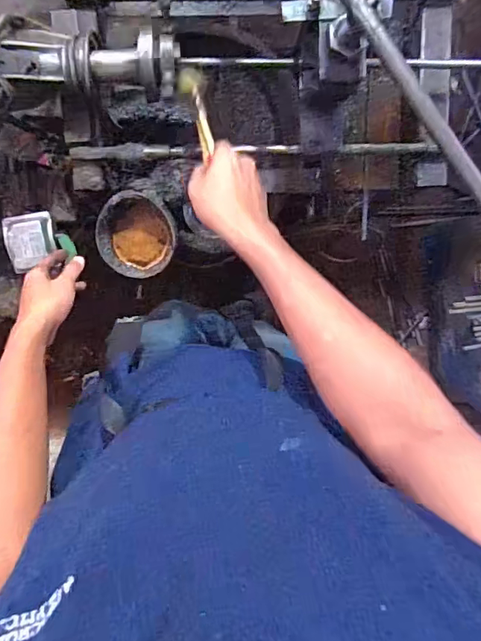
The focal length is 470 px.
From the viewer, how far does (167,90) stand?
55.1 centimetres

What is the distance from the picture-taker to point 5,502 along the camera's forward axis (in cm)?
38.8

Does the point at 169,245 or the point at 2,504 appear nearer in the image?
the point at 2,504

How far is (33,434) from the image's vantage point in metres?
0.442

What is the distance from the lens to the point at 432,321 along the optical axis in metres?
1.405

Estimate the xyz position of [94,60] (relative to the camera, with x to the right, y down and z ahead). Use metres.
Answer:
(-0.182, -0.325, 0.546)

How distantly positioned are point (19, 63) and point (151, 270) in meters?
0.322

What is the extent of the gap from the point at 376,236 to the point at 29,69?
1.109 meters

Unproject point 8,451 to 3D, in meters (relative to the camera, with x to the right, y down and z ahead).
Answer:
(-0.204, 0.112, 0.416)

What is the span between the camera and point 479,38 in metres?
1.283

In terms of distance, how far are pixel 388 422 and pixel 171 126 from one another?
563 mm

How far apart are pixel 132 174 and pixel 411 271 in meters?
0.999

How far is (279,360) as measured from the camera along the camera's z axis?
48.2 cm

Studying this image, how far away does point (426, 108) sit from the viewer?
1.462ft

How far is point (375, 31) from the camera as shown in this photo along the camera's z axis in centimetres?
43.1

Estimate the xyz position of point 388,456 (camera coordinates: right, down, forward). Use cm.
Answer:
(11.3, 10.2, 38.6)

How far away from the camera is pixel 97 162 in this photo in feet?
2.083

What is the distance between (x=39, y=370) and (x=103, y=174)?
308mm

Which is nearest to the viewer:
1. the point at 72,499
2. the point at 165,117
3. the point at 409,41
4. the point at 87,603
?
the point at 87,603

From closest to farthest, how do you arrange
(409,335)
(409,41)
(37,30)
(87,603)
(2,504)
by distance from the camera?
(87,603)
(2,504)
(37,30)
(409,41)
(409,335)

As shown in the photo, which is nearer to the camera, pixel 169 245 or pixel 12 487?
pixel 12 487

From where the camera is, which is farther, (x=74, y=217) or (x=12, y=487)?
(x=74, y=217)
